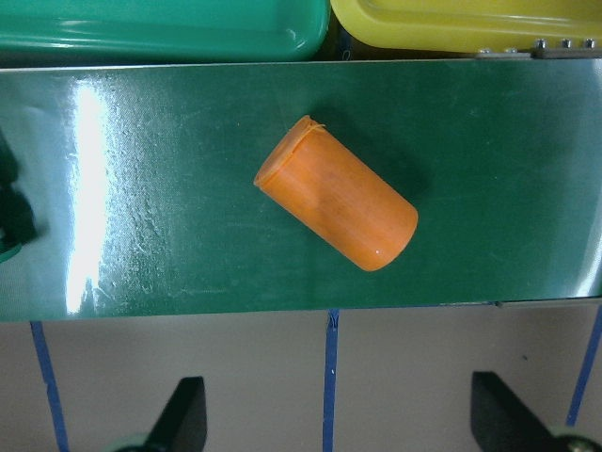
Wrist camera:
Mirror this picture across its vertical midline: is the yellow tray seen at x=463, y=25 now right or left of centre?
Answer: Left.
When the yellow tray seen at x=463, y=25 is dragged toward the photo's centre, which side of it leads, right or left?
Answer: Left.
